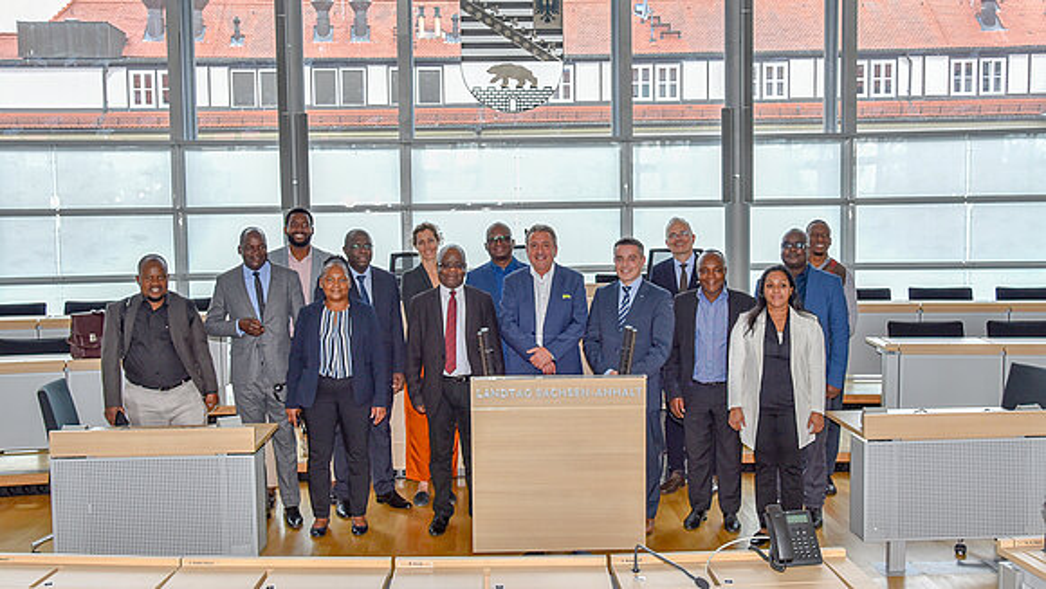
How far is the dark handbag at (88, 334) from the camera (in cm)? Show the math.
Edge pixels: (85, 311), (85, 359)
Real size across the line of sight ≈ 36.9 cm
Size in pixels = 359 − 311 = 48 px
Focal length ≈ 890 px
Distance = focal length × real size ÷ size in pixels = 890 × 36.9 ÷ 48 = 684.2 cm
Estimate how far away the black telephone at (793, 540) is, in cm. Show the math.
Edge pixels: (777, 504), (777, 569)
Real size across the line of sight ≈ 21.5 cm
Size in pixels = 569 − 504 = 65 px
Distance = focal length × real size ÷ size in pixels = 890 × 21.5 ÷ 65 = 294.4 cm
